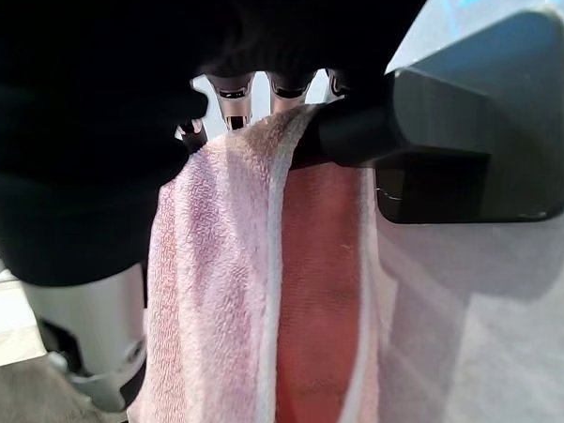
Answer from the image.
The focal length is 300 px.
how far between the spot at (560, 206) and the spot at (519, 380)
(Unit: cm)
8.2 centimetres
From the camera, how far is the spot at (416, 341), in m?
0.180 metres
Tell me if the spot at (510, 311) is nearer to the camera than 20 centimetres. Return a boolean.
true
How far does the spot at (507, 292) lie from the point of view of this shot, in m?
0.148 metres
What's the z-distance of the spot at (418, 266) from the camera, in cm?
18.0 centimetres
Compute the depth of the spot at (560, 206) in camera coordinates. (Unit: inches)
5.2 inches
